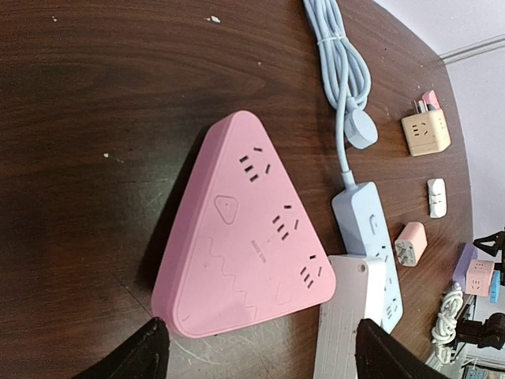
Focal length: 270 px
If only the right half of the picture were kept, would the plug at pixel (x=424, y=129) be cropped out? No.
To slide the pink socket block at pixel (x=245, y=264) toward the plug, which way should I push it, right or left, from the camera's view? Right.
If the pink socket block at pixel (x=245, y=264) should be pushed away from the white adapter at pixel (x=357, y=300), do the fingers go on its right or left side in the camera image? Right.
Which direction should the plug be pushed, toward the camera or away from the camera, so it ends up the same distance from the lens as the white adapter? Toward the camera.
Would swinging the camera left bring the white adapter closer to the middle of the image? No.
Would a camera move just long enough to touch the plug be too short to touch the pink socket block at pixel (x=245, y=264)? No.
